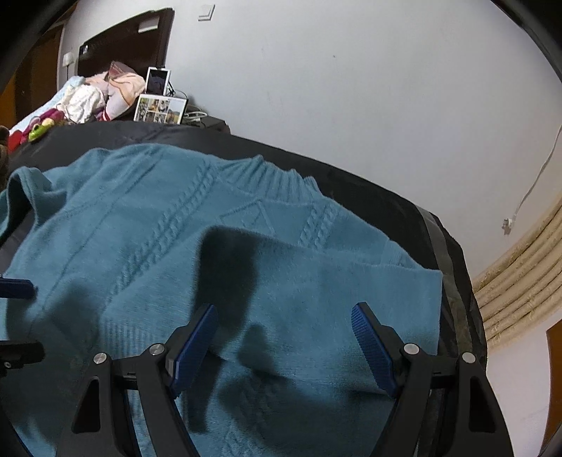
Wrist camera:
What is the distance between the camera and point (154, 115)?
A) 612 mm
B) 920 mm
A
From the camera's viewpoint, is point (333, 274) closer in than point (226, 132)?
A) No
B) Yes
B
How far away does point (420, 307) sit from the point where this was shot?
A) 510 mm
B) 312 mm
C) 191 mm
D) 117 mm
C
